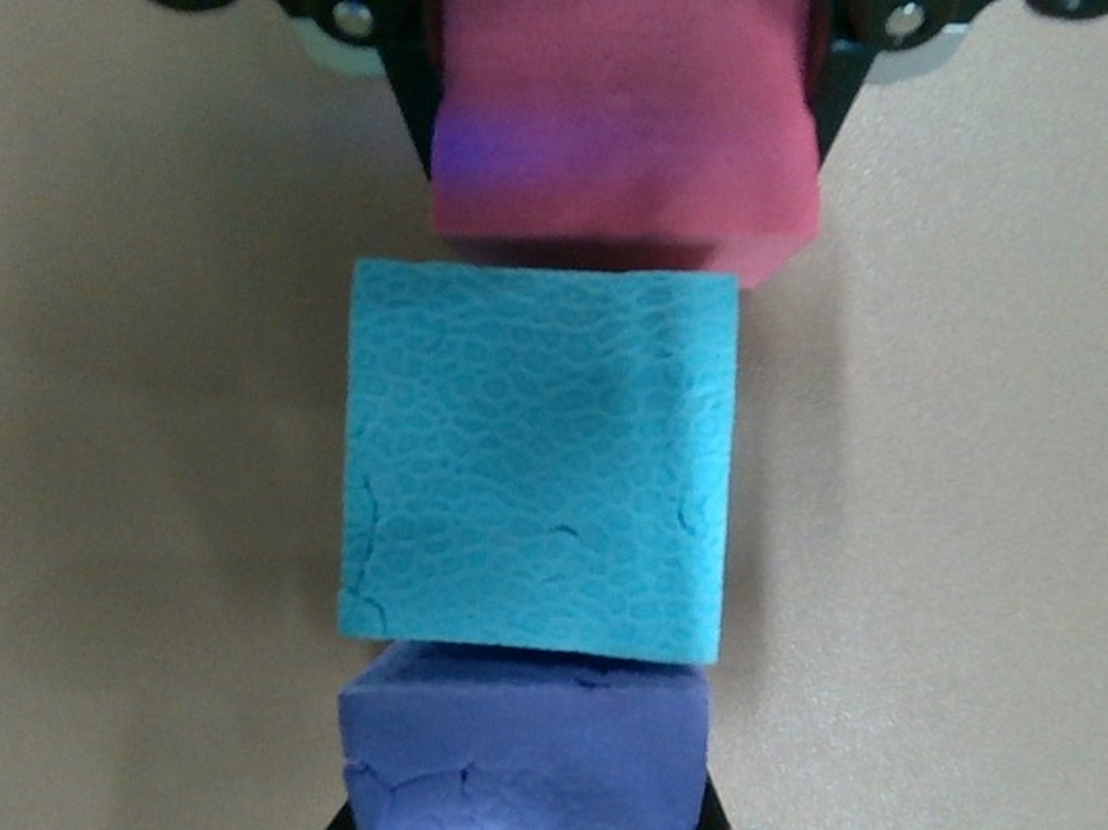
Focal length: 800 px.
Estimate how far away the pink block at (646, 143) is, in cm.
12.0
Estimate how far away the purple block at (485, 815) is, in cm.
12.2
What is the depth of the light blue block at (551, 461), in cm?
12.1
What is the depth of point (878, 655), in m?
0.178
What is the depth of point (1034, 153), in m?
0.172
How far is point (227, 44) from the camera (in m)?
0.183
